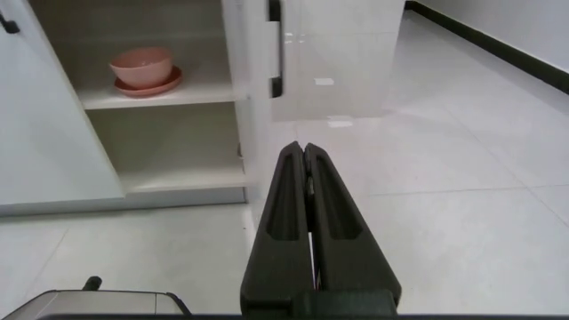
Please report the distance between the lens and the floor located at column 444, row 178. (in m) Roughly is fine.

It's about 1.04 m away.

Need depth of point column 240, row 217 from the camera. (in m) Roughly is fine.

The camera is 0.91 m from point column 240, row 217.

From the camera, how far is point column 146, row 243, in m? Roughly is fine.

0.86 m, roughly.

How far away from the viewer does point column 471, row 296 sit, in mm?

It's 725 mm away.

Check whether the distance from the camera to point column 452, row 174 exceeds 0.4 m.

Yes.

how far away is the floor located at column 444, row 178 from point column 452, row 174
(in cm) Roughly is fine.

4 cm or so.

